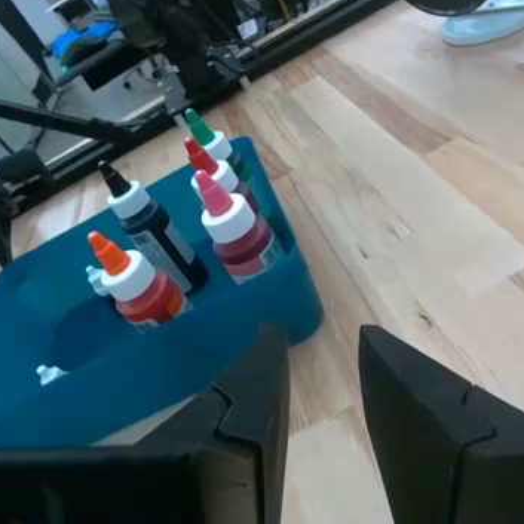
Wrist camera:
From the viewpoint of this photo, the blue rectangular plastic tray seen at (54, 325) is 43 cm away.
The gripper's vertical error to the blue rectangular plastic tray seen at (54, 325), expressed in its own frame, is 15 cm down.
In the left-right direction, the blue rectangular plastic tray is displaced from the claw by 21 cm to the left.
